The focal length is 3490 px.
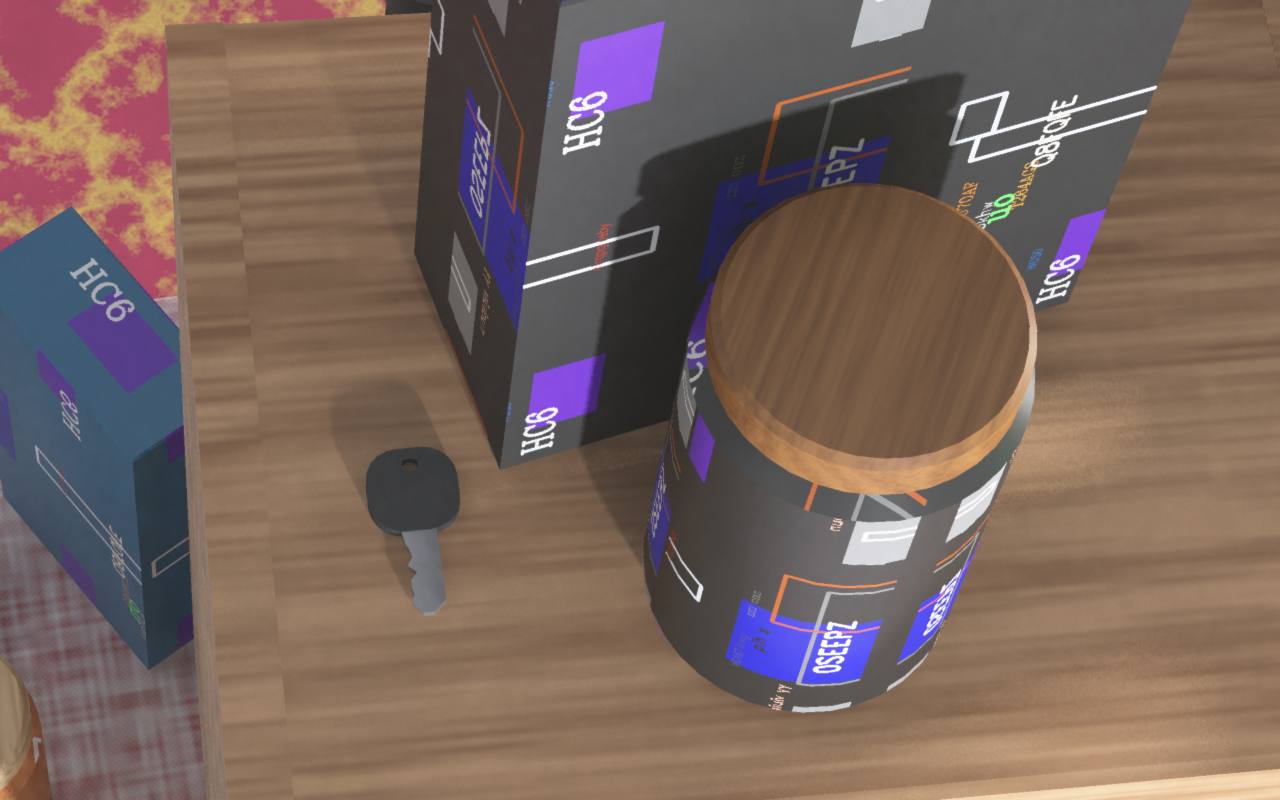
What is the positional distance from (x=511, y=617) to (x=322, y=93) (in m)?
0.156

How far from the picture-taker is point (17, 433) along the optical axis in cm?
121.1

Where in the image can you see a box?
(97, 430)

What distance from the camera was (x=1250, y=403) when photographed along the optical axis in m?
0.888

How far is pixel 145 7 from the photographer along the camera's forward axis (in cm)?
231.5

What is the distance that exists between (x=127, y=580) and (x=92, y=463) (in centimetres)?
6.8

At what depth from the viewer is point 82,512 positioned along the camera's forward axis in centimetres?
120.1

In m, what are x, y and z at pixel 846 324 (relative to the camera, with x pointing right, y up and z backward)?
(0.044, 0.016, -0.738)

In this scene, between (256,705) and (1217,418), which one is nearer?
(256,705)

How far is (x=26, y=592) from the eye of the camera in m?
1.268

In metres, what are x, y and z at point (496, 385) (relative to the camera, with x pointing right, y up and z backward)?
(-0.034, 0.003, -0.835)

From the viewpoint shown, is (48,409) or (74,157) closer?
(48,409)

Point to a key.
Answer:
(416, 513)

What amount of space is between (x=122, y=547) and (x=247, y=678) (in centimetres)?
36.7

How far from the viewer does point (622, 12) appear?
0.691 metres

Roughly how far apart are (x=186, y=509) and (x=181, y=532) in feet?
0.049

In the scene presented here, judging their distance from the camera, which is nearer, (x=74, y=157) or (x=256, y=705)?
(x=256, y=705)

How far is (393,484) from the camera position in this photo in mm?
852

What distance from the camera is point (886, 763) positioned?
833 mm
